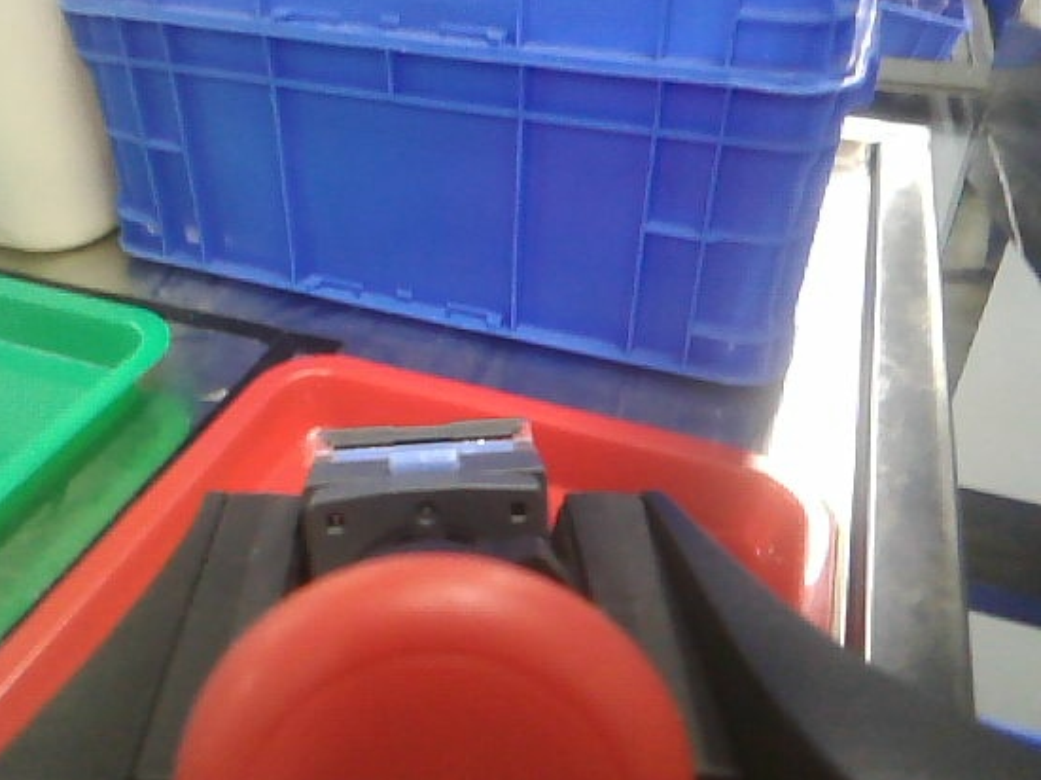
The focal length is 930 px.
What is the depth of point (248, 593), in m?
0.10
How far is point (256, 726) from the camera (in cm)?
7.1
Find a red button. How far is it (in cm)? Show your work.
Pixel: (436, 691)
Edge pixels: (212, 674), (657, 674)
Size in pixels = 657 - 212 = 445 px
Real size ~ 3.6 cm
Distance from the camera = focal length * real size / size in pixels = 930 * 3.6 / 445 = 7.5 cm
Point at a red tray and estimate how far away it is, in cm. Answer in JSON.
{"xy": [301, 419], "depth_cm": 44.5}
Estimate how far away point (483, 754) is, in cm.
7.3
